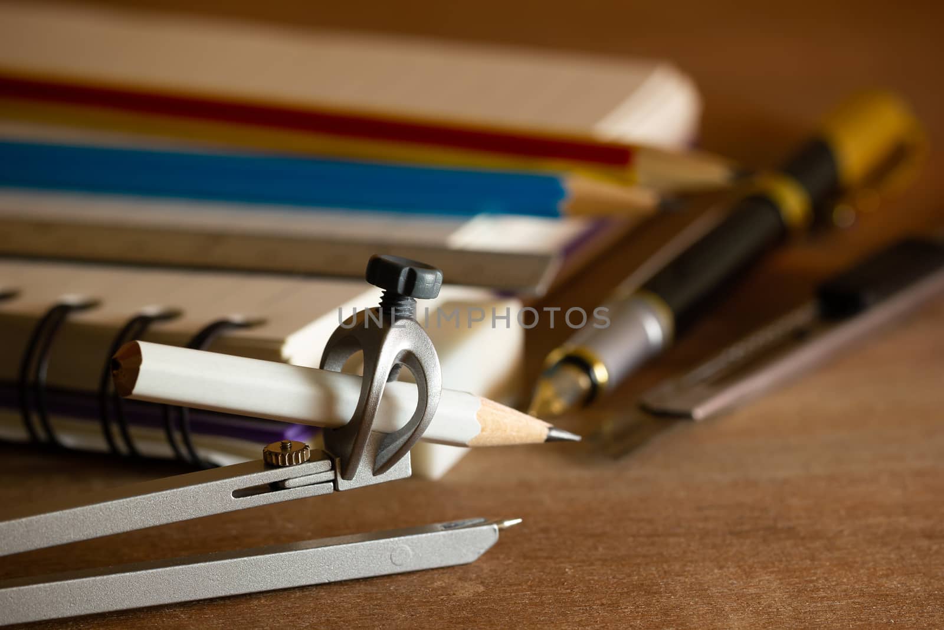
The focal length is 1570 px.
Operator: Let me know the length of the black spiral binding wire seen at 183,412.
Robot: about 2.3 centimeters
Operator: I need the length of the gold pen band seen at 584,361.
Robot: about 1.1 centimeters
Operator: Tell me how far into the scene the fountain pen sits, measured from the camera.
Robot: about 31.0 centimeters
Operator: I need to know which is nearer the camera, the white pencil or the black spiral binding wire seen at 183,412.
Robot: the white pencil
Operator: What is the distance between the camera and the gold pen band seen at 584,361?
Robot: about 26.7 centimeters
